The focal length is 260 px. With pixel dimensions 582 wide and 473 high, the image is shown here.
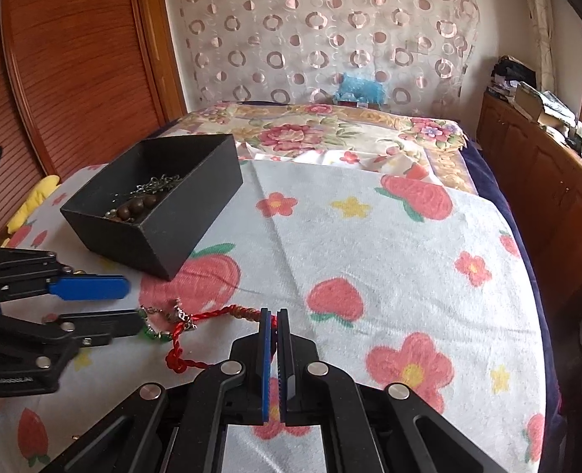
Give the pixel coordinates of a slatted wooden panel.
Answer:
[78,67]

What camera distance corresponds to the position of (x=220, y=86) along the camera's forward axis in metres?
1.867

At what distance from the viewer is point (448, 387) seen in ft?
0.353

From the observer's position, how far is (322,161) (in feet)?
2.662

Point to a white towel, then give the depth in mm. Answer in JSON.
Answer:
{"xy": [380, 239], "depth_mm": 191}

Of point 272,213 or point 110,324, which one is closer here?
point 110,324

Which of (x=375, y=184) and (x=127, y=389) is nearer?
(x=127, y=389)

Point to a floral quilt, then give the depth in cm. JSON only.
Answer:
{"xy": [317, 134], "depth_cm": 100.9}

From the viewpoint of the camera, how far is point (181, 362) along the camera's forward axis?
0.126 meters

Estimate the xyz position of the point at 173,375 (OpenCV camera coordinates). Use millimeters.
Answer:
(-68, 80, 123)

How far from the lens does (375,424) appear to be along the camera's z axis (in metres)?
0.061

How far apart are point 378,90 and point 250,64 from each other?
0.992m

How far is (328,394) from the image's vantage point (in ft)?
0.218

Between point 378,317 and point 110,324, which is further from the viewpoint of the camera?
point 378,317

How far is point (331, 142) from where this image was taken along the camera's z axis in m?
0.949

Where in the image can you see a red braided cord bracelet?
[208,327]

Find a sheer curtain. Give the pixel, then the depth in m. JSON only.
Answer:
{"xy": [317, 33], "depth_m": 1.438}

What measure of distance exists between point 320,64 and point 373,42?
0.450 meters

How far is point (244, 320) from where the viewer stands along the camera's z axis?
14.9 cm

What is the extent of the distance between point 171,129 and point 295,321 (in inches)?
48.20

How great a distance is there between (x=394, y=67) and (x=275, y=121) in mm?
1133

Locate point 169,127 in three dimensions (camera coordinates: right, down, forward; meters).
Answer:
(-0.594, -0.553, 1.104)
